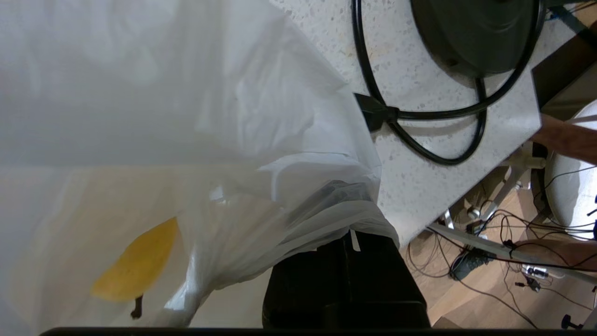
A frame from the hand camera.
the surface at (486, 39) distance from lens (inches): 14.2
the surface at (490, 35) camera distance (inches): 14.2
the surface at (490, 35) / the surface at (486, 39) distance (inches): 0.3
